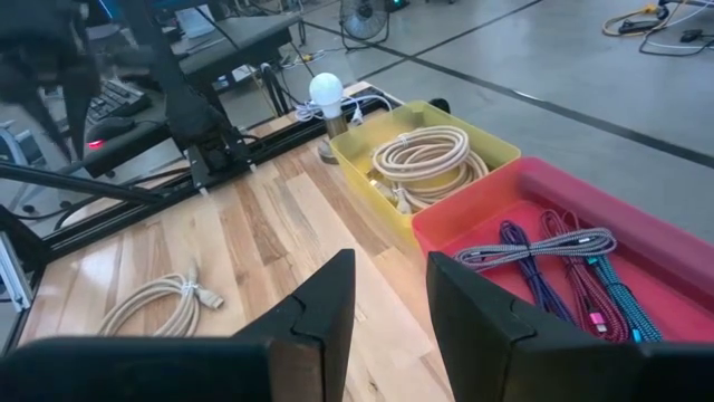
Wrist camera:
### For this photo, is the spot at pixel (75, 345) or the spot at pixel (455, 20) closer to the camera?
the spot at pixel (75, 345)

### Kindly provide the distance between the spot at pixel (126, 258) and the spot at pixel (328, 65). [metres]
about 3.389 m

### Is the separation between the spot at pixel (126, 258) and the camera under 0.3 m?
no

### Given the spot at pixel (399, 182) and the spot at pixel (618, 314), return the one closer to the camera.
the spot at pixel (618, 314)

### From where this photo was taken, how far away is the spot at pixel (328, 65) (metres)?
about 3.662 m

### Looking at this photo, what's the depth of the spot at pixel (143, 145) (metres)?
about 0.910 m

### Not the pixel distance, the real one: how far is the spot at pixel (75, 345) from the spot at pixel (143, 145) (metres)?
about 1.026 m

